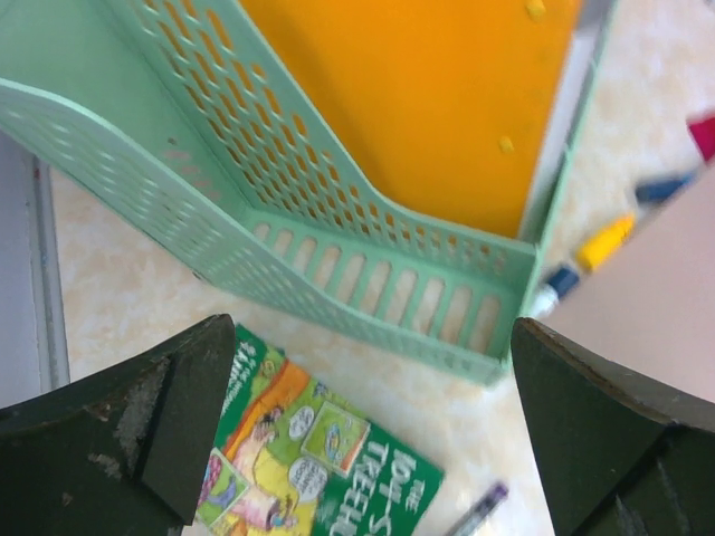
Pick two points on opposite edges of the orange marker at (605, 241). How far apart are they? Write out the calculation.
Real span ≈ 6.4 cm
Endpoints: (580, 266), (634, 214)
Span in pixels = sqrt((634 - 580)^2 + (266 - 214)^2) = 75 px
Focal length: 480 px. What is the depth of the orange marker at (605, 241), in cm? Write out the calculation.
Distance = focal length * real span / span in pixels = 480 * 6.4 / 75 = 41.0 cm
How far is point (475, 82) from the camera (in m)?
0.279
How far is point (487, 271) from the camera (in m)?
0.381
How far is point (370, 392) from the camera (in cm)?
38.6
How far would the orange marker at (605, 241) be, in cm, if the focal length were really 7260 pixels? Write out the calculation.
Distance = focal length * real span / span in pixels = 7260 * 6.4 / 75 = 619.5 cm
